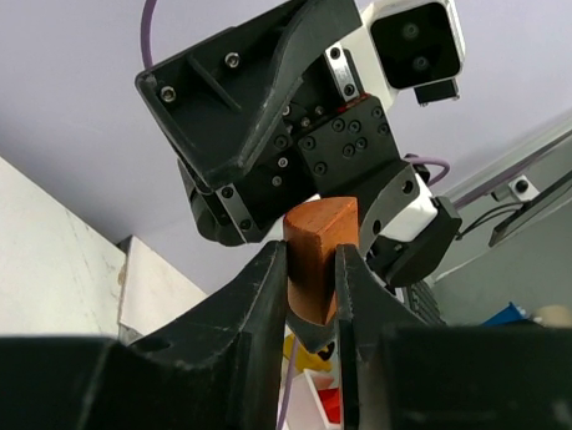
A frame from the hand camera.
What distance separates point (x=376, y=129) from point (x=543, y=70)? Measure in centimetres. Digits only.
68.1
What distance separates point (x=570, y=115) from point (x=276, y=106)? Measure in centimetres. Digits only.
86.1
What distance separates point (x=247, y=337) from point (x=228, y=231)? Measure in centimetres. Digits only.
18.2
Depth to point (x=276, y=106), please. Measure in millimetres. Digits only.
190
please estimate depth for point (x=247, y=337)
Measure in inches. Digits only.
3.4
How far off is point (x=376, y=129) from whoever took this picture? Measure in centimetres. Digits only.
26.3
